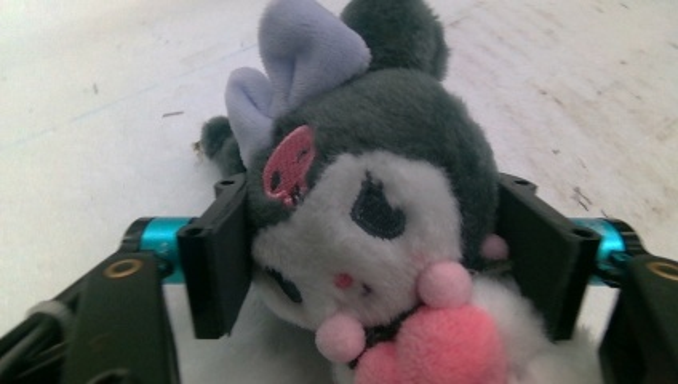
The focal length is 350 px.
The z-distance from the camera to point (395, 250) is 0.072 m.
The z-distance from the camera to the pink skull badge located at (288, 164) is 0.079 m.
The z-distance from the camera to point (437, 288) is 0.069 m.
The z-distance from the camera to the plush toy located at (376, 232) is 0.073 m.
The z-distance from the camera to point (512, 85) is 0.153 m.
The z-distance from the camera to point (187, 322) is 0.096 m.
